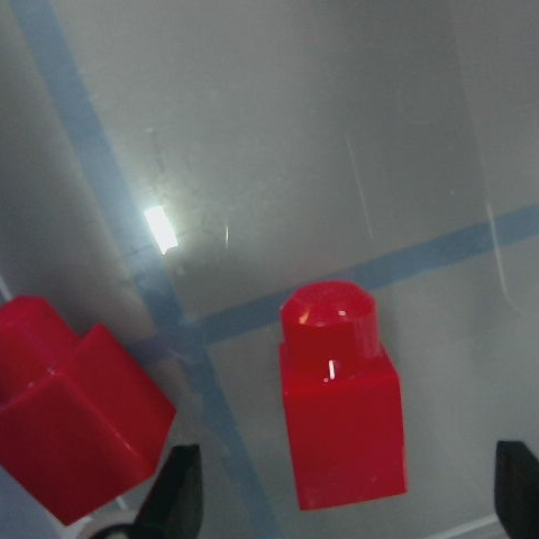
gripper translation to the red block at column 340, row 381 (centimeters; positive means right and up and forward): (0, 3, -2)
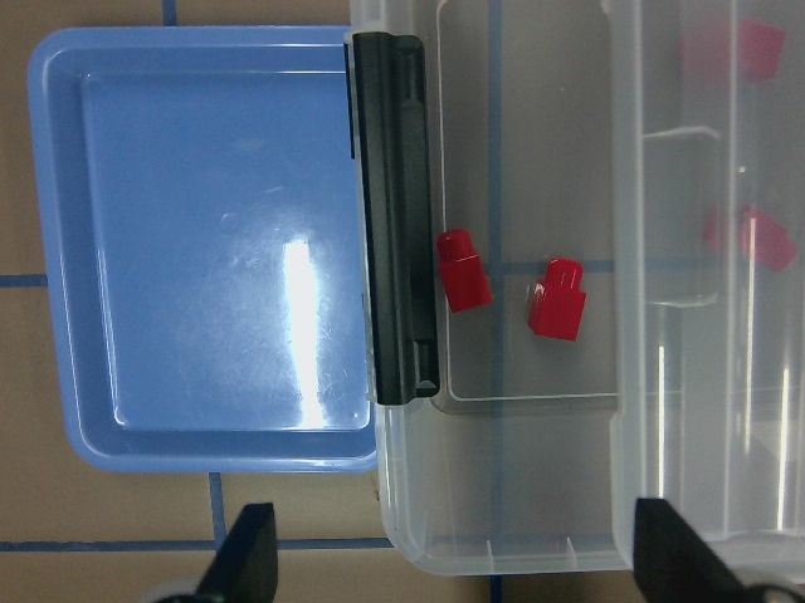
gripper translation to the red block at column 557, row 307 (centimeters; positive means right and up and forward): (9, 3, 26)
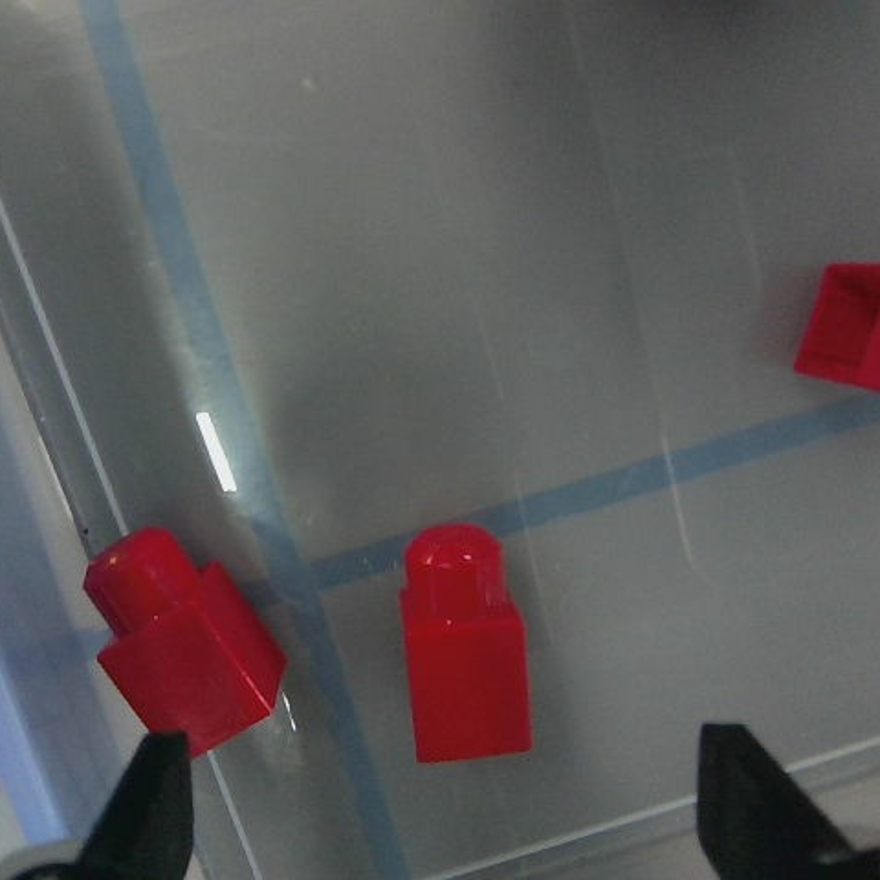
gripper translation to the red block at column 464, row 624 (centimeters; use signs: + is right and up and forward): (1, 1, 6)
